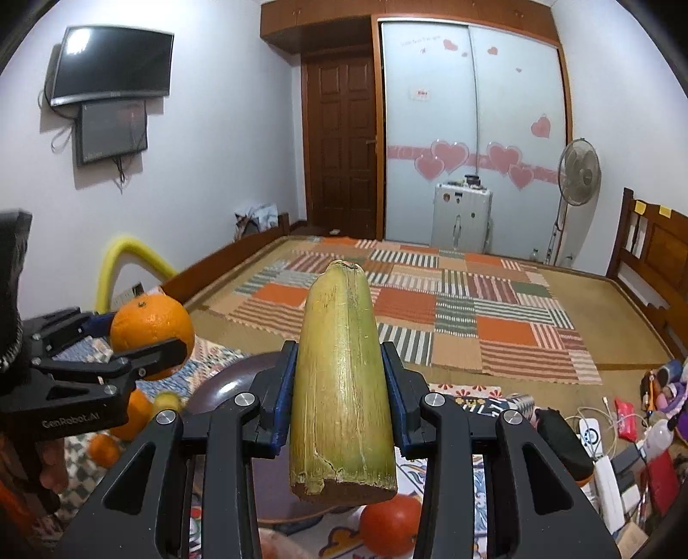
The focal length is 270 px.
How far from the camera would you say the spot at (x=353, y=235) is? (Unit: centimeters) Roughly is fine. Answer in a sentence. The spot at (x=353, y=235) has a depth from the camera of 277 cm.
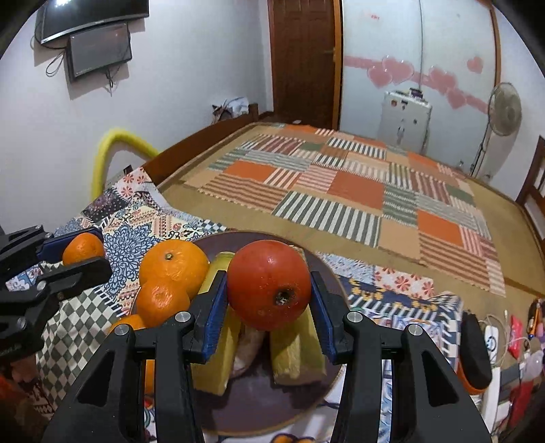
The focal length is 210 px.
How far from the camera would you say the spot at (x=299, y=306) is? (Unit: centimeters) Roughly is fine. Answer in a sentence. The spot at (x=299, y=306) has a depth from the camera of 10 cm.
